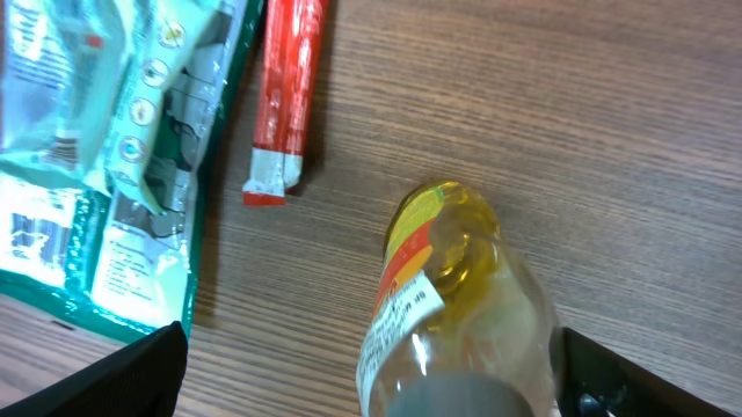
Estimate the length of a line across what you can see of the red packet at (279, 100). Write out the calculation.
Actual size ≈ 2.5 cm
Edges: (259, 98), (309, 105)
Size in pixels = sqrt((309 - 259)^2 + (105 - 98)^2) = 50 px
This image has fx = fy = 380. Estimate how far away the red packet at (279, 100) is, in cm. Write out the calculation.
Depth = focal length * actual size / size in pixels = 380 * 2.5 / 50 = 19.0 cm
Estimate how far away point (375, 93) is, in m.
0.196
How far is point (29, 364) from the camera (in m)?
0.277
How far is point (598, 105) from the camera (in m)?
0.183
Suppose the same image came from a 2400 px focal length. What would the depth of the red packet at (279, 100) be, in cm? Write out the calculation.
Depth = focal length * actual size / size in pixels = 2400 * 2.5 / 50 = 120.0 cm
